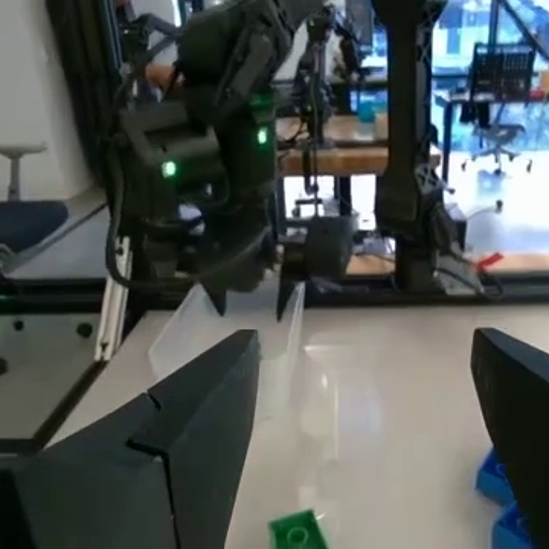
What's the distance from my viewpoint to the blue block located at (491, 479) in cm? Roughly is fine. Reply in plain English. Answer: From the viewpoint of this photo, the blue block located at (491, 479) is 36 cm away.
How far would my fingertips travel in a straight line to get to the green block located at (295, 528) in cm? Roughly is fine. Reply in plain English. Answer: From the end effector fingertips to the green block located at (295, 528) it is 26 cm.
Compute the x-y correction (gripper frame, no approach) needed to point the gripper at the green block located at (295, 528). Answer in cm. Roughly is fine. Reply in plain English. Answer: In the gripper's frame, pointing the fingers straight at the green block located at (295, 528) calls for a shift of 3 cm to the left and 22 cm down.
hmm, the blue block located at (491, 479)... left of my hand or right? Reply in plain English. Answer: Relative to my fingers, the blue block located at (491, 479) is on my right.
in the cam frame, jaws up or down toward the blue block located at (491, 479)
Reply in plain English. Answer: Pointing the TCP at the blue block located at (491, 479) means moving it in the image down.
